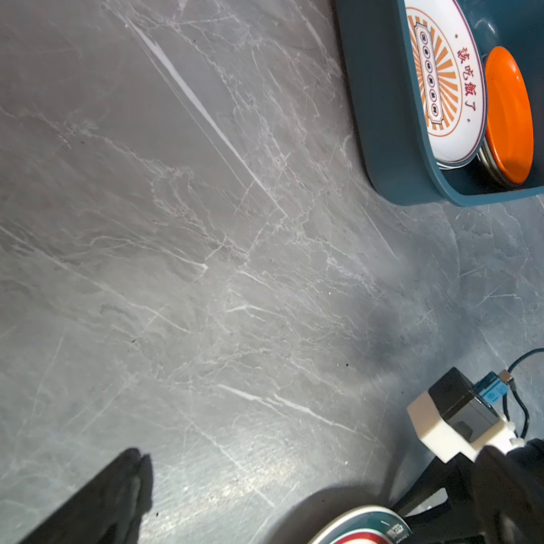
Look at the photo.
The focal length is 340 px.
What is the current distance between the fingertips and the white sunburst plate located at [443, 45]?
A. 75.3cm
B. 38.9cm
C. 146.0cm

B

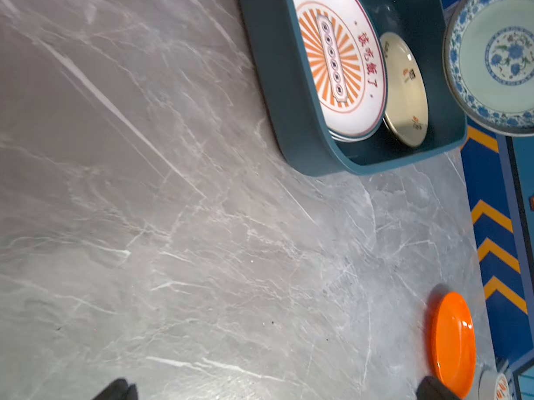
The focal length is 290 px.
What is the current distance between the fingertips and the white sunburst plate located at [337, 30]?
A. 35.8cm
B. 52.7cm
C. 77.5cm
D. 114.1cm

A

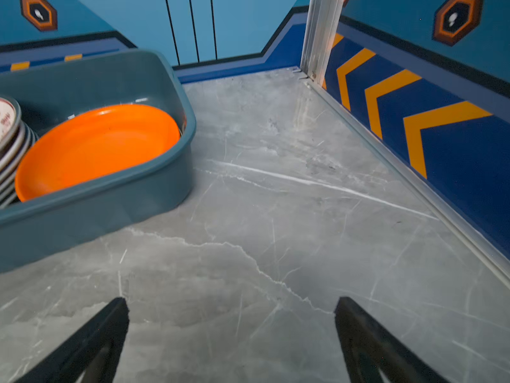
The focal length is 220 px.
What is the current distance between the fingertips and the orange plate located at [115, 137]?
A. 49.6cm
B. 23.2cm
C. 106.0cm
D. 10.8cm

B

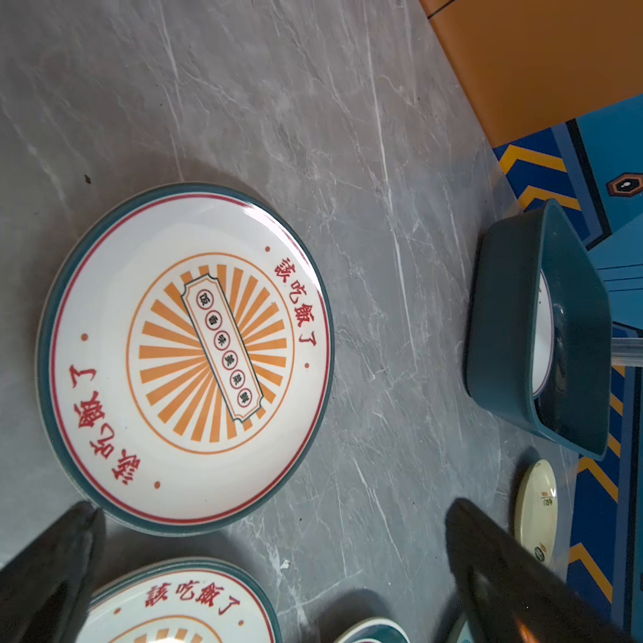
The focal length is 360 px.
What is the current distance between the fingertips and the dark teal plastic bin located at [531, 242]?
A. 89.6cm
B. 405.6cm
C. 42.1cm
D. 190.6cm

C

